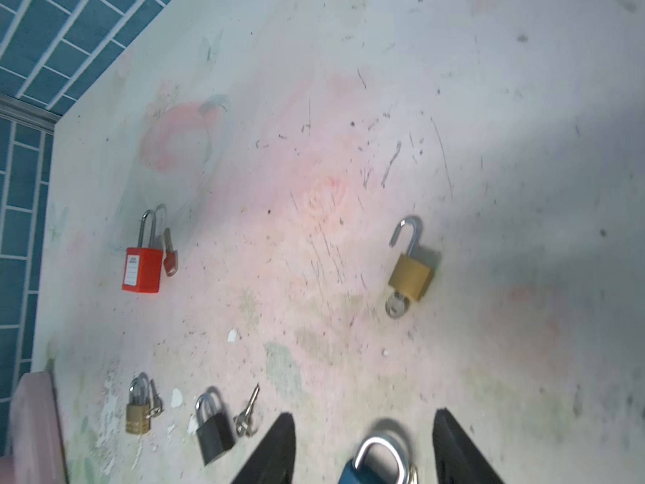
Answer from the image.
Considering the blue padlock at column 369, row 480 and the red padlock at column 142, row 266, which is farther from the gripper's fingertip position?
The red padlock.
Tell me whether the small brass padlock at column 410, row 275 is left or right of the red padlock at column 142, row 266 in the image.
Right.
State whether the fingertips appear to the right or left of the key at column 395, row 306 in the image.
Left.
to bring the key at column 395, row 306 to the red padlock at column 142, row 266, closer to camera or farther from camera?
Farther.
The direction from the key at column 395, row 306 to the blue padlock at column 369, row 480 in the image: down or up?
Down.
to bring the small brass padlock at column 410, row 275 to the red padlock at column 142, row 266, closer to camera or farther from camera?
Farther.
Image question: is the blue padlock at column 369, row 480 up or down from the small brass padlock at column 410, row 275?
Down.
